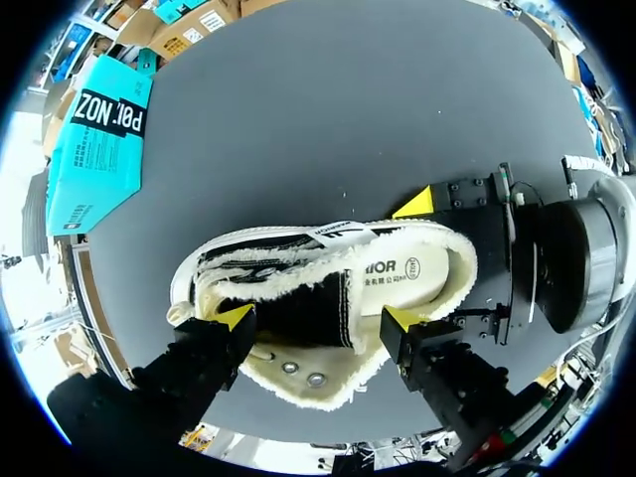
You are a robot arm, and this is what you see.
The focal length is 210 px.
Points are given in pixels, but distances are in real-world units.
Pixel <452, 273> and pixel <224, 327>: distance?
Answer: They're about 15.3 centimetres apart.
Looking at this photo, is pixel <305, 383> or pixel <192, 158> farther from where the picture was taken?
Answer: Pixel <192, 158> is the more distant one.
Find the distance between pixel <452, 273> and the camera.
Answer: Close to 13.5 centimetres.
